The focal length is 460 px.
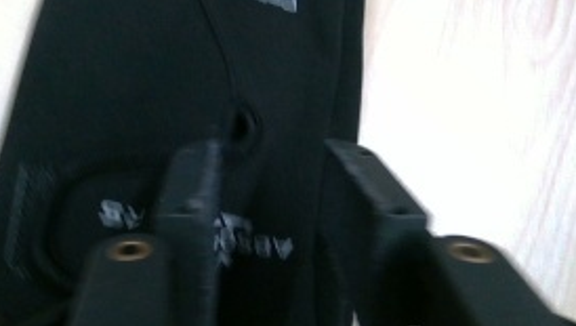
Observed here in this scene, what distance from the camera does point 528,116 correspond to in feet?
0.566

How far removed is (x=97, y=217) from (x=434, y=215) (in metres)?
0.104

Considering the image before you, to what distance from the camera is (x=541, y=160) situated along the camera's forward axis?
16.8cm

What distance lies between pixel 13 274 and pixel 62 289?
0.041ft

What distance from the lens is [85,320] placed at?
2.07 inches

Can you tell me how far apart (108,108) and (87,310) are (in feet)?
0.279

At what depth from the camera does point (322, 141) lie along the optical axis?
5.42 inches

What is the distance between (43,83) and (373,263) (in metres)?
0.107

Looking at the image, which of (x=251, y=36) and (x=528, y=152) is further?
(x=528, y=152)

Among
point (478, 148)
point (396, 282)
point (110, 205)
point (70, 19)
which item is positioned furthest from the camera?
point (478, 148)

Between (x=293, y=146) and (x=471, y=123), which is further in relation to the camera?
(x=471, y=123)

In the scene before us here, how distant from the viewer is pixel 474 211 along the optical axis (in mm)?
158

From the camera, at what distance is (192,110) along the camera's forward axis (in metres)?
0.132

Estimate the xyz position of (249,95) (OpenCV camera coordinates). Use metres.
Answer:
(-0.012, -0.020, 0.136)

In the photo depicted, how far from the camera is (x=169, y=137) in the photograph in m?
0.127

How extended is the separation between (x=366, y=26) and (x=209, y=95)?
0.072m

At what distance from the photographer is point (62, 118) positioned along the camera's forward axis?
0.123 meters

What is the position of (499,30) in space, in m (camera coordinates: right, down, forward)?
(0.079, -0.050, 0.182)

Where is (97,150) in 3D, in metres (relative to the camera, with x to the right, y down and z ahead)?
(-0.053, -0.003, 0.121)

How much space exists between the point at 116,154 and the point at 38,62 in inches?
1.61

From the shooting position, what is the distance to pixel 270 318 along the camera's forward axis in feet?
0.369

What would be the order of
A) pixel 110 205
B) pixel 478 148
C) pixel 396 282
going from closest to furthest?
pixel 396 282 → pixel 110 205 → pixel 478 148

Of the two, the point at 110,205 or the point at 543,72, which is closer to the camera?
the point at 110,205
